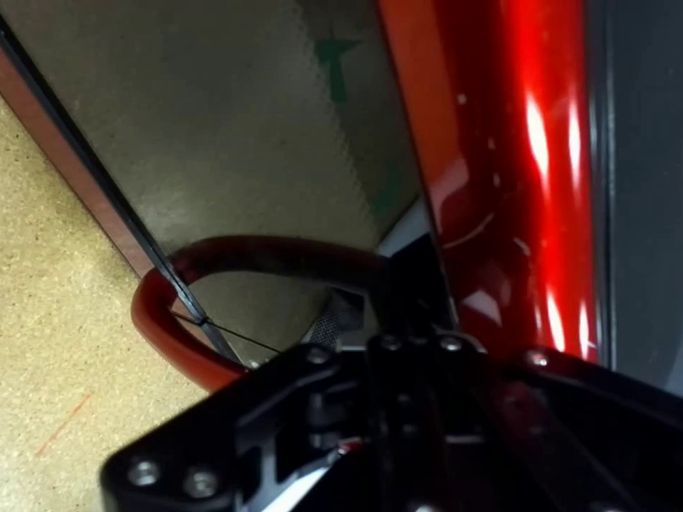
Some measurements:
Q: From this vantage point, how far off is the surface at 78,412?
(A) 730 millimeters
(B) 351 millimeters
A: (B) 351 millimeters
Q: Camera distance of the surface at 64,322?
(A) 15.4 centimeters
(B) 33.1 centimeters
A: (B) 33.1 centimeters
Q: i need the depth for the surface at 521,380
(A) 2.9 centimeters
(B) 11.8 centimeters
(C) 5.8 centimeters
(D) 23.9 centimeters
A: (B) 11.8 centimeters
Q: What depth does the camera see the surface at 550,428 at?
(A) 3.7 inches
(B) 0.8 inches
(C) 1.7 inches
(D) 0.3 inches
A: (A) 3.7 inches
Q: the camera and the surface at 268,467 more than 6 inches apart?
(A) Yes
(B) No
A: (B) No
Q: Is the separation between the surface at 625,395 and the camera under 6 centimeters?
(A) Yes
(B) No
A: (B) No
